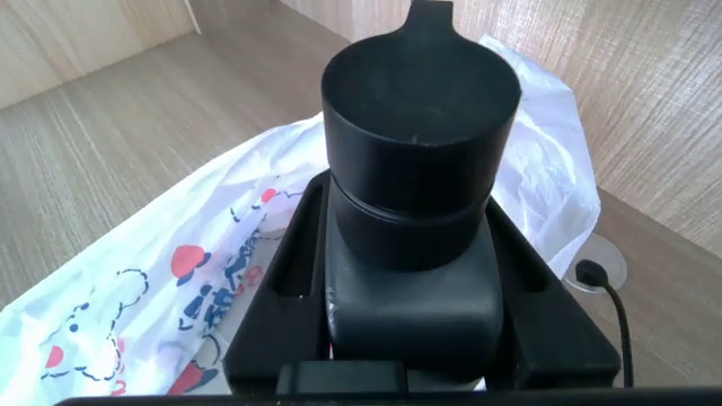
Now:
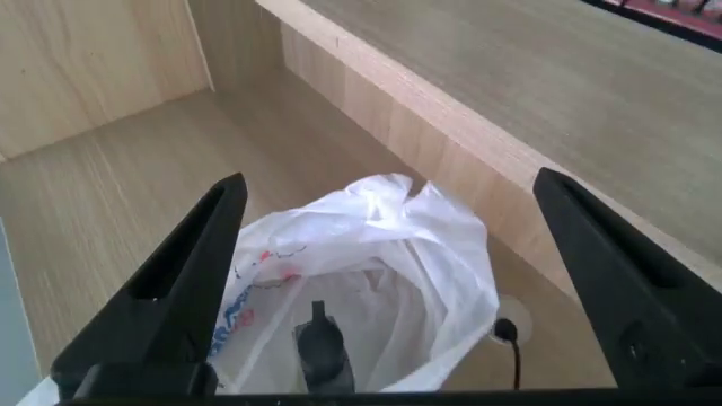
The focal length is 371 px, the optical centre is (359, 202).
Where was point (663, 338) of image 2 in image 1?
on the gripper
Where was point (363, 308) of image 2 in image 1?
hidden
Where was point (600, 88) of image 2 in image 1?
out of view
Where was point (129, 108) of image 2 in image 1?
[103, 58]
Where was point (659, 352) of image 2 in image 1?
on the gripper
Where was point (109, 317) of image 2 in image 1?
on the gripper
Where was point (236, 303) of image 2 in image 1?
[239, 258]
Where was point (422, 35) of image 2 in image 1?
out of view
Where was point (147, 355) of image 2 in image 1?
on the gripper
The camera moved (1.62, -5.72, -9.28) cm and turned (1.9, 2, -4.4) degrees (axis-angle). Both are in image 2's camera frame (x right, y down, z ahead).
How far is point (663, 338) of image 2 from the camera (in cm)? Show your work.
Same point in image 1: it moves with the camera, so can't triangulate
Estimated depth ≈ 6.9 cm
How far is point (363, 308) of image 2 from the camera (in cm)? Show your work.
Same point in image 1: hidden, so can't triangulate
Estimated depth ≈ 37.5 cm
